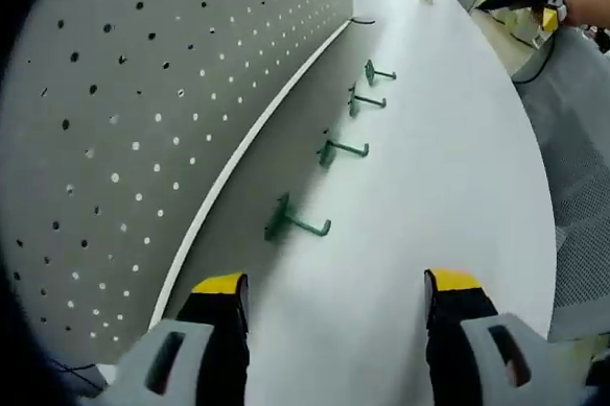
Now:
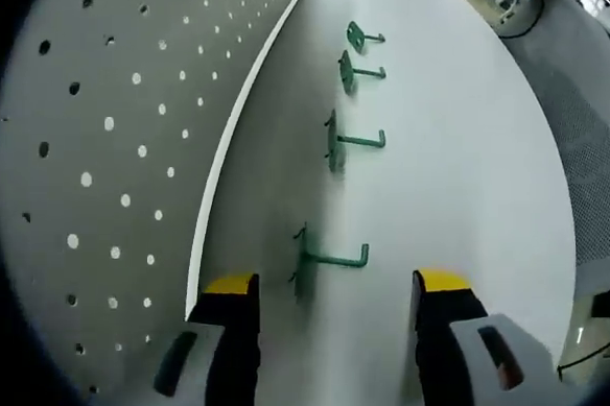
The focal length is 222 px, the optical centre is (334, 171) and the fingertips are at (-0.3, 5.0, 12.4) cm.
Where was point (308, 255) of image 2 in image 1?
[284, 215]
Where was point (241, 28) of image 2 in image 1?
[269, 64]
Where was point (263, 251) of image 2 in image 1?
[254, 205]
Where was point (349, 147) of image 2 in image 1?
[338, 151]
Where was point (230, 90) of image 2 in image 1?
[251, 112]
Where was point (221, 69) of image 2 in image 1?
[246, 95]
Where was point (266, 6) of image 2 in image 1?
[305, 39]
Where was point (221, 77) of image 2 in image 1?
[245, 101]
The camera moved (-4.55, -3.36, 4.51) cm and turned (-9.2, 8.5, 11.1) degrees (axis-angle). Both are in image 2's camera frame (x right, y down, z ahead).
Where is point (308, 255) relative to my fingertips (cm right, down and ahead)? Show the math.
Match in image 1: (284, 215)
Lens distortion: small
Corrected for the turn = (284, 215) rotated by (9.2, -8.5, -11.1) degrees = (256, 192)
Parallax in y = 192 - 255 = -63 px
Pixels from centre = 192 - 171 = 21 px
Depth = (focal length * move down - pixels from centre * move ahead) / parallax = (222 * (-3.36) - 21 * 4.51) / (-63) = (-745.92 - 94.71) / (-63) = -840.63 / (-63) = 13.3 cm
Right of the camera ≈ -1.7 cm
Down from the camera ≈ 5.3 cm
Offset = (right, down, depth) - fingertips = (-1.7, 5.3, 13.3) - (-0.3, 5.0, 12.4) = (-1.4, 0.3, 0.9) cm
Between the fingers? maybe
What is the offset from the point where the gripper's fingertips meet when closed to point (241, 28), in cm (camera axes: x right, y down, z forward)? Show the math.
Match in image 1: (269, 64)
Lens distortion: too large to triangulate
Estimated depth ≈ 15.5 cm
Right of the camera ≈ -8.3 cm
Down from the camera ≈ -12.9 cm
Offset = (right, down, depth) - fingertips = (-8.3, -12.9, 15.5) - (-0.3, 5.0, 12.4) = (-8.0, -17.9, 3.1) cm
Between the fingers? no
